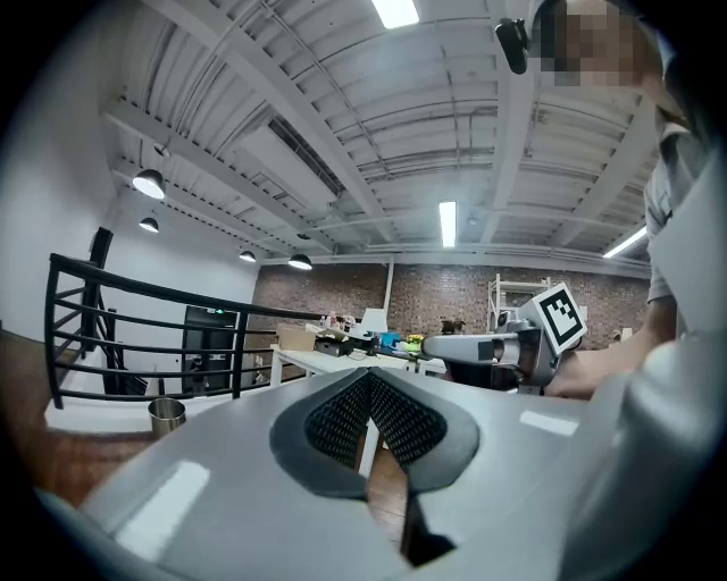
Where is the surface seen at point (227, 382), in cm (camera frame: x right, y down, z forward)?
(-544.4, 399.0, 522.3)

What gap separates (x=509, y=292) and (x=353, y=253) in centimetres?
382.6

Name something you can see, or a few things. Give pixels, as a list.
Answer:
- trash can (167, 415)

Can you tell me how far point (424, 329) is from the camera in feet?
11.30

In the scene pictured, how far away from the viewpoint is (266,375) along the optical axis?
489.8 centimetres

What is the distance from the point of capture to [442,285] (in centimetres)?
349.3

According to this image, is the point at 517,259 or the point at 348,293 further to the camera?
the point at 348,293

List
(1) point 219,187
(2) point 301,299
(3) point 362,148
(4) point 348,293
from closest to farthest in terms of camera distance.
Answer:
1. (3) point 362,148
2. (1) point 219,187
3. (4) point 348,293
4. (2) point 301,299

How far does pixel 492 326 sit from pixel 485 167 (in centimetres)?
276.0

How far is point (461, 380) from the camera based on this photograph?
0.613ft

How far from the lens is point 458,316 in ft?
10.50

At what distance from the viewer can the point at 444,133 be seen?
1.40 meters

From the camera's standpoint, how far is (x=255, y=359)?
5509 mm

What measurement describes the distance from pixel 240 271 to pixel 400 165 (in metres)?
6.47

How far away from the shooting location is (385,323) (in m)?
1.28

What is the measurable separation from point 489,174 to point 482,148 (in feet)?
1.48

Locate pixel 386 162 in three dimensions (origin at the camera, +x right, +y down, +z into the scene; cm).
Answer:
(30.6, -161.7, 200.1)

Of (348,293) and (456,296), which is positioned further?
(348,293)
